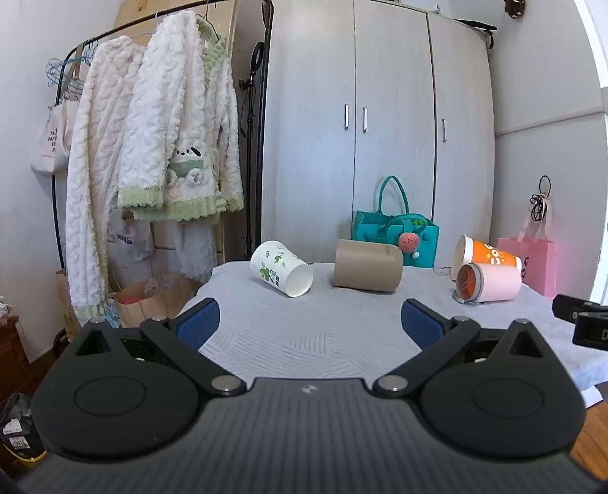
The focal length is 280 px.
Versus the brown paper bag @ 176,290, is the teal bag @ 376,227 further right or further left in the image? right
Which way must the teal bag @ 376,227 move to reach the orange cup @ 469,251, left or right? right
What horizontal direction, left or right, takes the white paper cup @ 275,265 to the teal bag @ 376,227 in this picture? right
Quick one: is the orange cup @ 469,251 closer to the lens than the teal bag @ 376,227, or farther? closer
